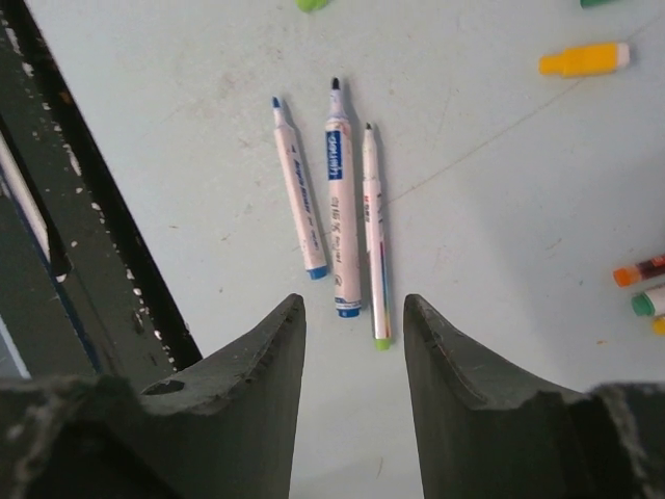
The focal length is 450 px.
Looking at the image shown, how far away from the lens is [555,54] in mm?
229

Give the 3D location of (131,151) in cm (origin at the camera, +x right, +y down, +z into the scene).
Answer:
(-13.7, -6.7, 31.3)

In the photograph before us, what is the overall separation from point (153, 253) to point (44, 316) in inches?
4.13

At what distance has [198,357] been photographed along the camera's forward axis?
0.314m

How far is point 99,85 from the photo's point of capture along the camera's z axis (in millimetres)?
316

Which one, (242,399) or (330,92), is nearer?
(242,399)

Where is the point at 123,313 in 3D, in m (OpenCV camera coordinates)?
(-0.148, 0.045, 0.324)

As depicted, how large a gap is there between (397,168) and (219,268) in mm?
133

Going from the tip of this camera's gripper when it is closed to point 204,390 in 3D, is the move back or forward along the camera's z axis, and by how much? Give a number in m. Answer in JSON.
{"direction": "back", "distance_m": 0.073}

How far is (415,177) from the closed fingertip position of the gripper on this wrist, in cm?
13.1

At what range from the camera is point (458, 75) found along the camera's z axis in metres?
0.246

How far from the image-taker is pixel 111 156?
12.50 inches

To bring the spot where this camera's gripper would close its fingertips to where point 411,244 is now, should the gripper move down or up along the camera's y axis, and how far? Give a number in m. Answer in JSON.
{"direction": "up", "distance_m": 0.021}

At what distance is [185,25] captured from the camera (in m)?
0.292

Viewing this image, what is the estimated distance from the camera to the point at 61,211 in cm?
33.2

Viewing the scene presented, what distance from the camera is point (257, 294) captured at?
0.965ft

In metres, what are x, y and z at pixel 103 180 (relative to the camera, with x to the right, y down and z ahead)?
(-0.163, -0.049, 0.327)

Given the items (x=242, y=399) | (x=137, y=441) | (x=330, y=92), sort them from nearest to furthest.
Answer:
(x=137, y=441), (x=242, y=399), (x=330, y=92)

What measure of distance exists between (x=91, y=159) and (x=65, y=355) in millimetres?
145

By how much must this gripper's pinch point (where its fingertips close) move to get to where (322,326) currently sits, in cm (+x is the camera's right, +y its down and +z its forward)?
(-1.3, 3.1, 13.4)

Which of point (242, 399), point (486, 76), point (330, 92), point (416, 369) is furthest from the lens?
point (330, 92)

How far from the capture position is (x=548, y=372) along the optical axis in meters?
0.245

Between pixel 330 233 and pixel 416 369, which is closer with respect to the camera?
pixel 416 369

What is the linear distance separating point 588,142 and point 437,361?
0.199 m

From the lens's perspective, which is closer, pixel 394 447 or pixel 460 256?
pixel 460 256

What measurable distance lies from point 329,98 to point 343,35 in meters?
0.036

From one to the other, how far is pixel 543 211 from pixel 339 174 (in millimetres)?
115
